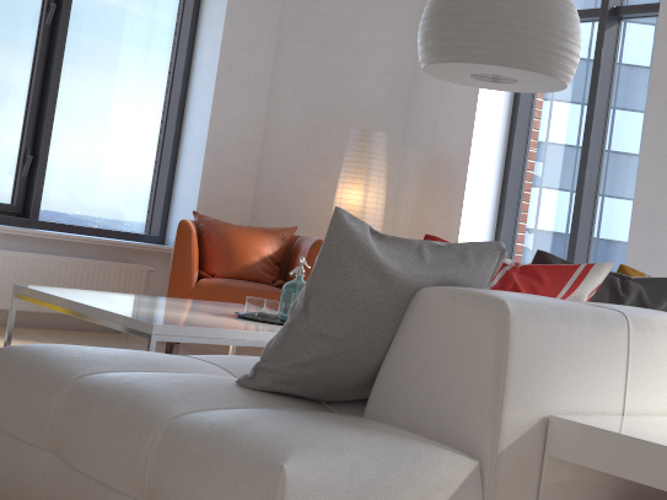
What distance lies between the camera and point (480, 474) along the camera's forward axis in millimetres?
2153

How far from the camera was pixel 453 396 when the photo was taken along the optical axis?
7.29 feet

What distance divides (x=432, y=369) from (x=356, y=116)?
5.44 metres

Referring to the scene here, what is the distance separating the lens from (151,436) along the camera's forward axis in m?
2.14

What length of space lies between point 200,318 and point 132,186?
150 inches

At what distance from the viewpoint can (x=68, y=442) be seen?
7.80ft

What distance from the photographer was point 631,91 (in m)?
6.69

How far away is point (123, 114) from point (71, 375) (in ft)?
17.0

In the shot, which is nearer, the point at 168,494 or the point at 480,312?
the point at 168,494

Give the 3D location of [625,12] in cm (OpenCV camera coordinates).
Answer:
(182, -148, 671)

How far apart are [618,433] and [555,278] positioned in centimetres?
67

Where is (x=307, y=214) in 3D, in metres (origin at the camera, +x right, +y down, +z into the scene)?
(-0.18, -0.25, 7.61)

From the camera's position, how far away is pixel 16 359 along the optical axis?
2.66m

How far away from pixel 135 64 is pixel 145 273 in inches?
57.5

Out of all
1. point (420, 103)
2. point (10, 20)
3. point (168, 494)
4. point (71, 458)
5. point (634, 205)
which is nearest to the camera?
point (168, 494)

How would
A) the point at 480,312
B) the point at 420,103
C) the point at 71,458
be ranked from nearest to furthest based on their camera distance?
the point at 480,312 < the point at 71,458 < the point at 420,103

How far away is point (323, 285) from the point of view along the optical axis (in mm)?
2300

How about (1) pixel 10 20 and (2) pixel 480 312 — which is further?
(1) pixel 10 20

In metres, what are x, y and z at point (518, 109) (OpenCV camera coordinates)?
(1.24, -0.94, 7.23)

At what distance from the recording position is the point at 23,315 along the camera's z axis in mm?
6806

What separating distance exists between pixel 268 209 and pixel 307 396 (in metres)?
5.23

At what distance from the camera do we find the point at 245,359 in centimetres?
299

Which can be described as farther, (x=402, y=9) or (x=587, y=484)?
(x=402, y=9)
